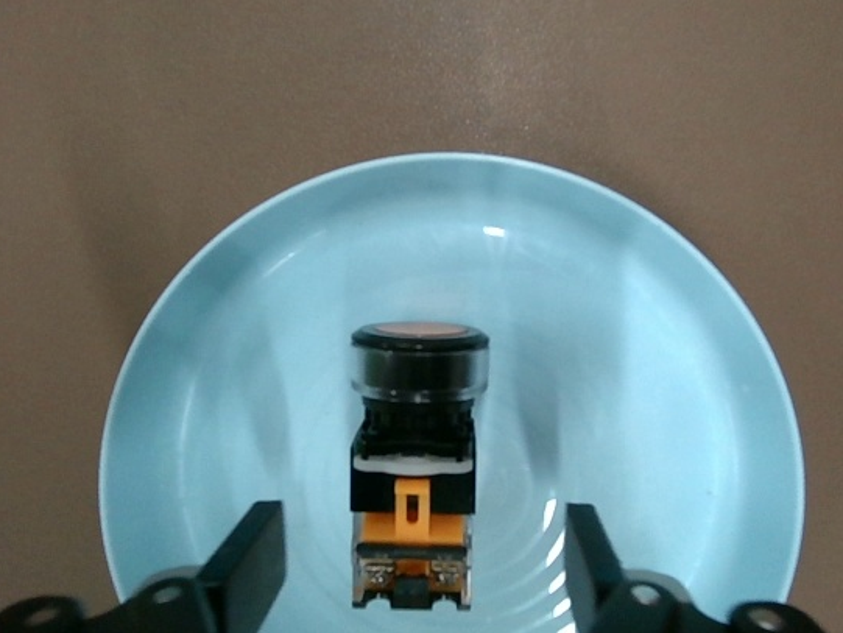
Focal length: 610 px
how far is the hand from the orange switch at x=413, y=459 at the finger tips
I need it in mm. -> ~40 millimetres
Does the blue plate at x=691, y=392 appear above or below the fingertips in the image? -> above
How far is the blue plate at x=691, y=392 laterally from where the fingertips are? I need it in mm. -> right by 74 millimetres
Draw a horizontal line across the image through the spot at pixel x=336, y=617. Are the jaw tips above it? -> yes
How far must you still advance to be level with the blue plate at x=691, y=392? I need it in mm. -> ~7 millimetres
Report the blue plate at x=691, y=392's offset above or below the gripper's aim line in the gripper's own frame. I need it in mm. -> up by 41 millimetres
